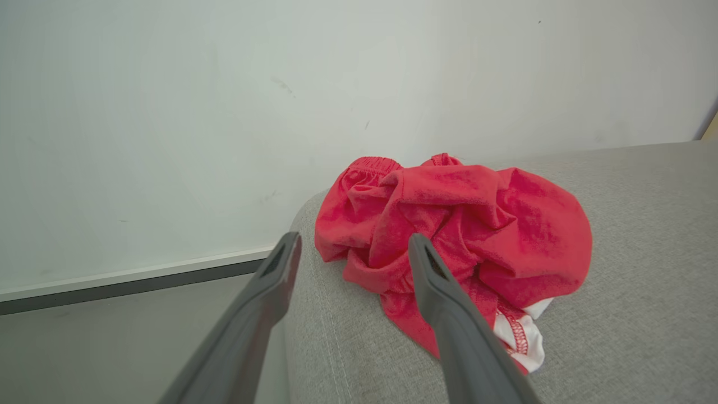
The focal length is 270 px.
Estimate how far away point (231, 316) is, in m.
0.071
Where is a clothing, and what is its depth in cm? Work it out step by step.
Location: (502, 222)
Opposite edges: (315, 228), (580, 284)
Size in the image = √((580 - 315)² + (284 - 228)²) = 271 px
True size ≈ 17.1 cm
Distance from the camera = focal length × true size / size in the image = 270 × 17.1 / 271 = 17.0 cm
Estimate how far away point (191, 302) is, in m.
0.614
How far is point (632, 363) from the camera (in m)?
0.142
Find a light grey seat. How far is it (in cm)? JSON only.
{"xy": [629, 331], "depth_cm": 15.7}
